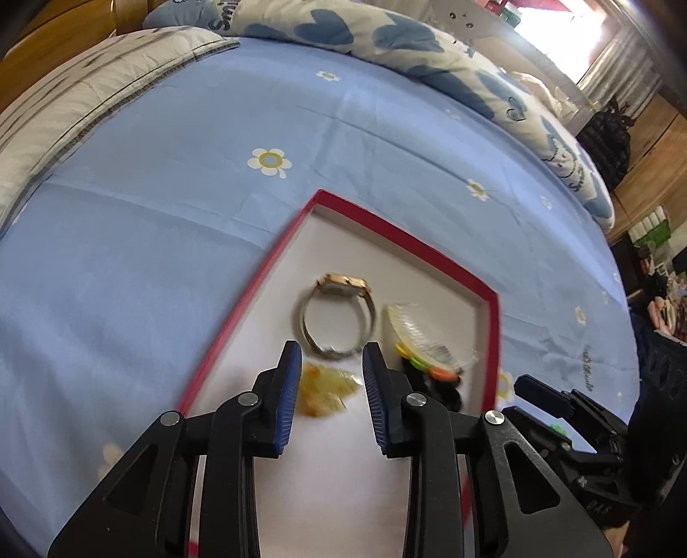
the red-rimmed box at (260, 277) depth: 17.1 centimetres
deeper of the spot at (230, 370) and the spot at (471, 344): the spot at (471, 344)
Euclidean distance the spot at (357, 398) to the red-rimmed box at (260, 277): 10.7 centimetres
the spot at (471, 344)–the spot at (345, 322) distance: 13.3 centimetres
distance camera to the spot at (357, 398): 17.4 centimetres
